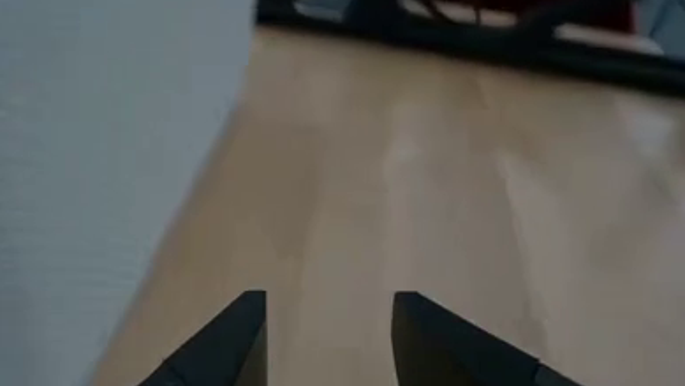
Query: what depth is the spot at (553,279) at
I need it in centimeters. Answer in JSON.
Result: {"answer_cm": 34.8}
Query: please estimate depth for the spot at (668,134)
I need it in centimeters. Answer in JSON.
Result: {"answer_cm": 54.2}
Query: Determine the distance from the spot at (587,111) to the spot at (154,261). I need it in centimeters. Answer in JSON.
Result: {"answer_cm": 42.9}
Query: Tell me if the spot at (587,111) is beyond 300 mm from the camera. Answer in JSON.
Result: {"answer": true}
